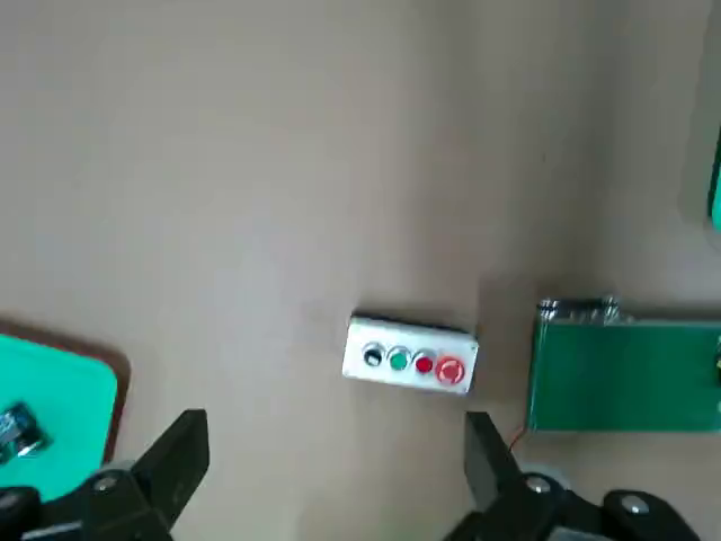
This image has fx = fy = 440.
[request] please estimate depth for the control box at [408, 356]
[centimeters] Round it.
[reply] Around 56 centimeters.
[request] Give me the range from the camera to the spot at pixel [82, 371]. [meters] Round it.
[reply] I'd say 0.62 meters.
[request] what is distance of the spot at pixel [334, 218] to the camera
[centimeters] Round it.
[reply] Maybe 61 centimeters.
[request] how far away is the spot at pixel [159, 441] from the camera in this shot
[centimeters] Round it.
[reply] I'd estimate 12 centimeters.
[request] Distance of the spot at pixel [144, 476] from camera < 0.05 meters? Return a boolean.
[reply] false
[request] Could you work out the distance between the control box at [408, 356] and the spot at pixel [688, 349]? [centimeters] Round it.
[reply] 38 centimeters
